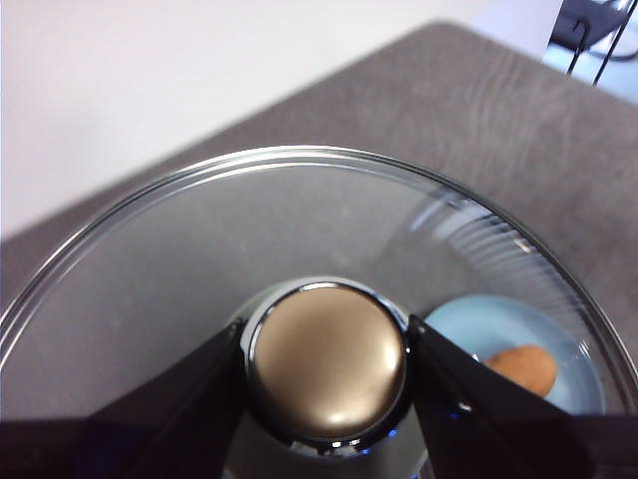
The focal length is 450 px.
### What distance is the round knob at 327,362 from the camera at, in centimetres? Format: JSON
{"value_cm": 10.1}

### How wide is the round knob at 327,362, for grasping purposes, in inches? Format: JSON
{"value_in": 1.5}

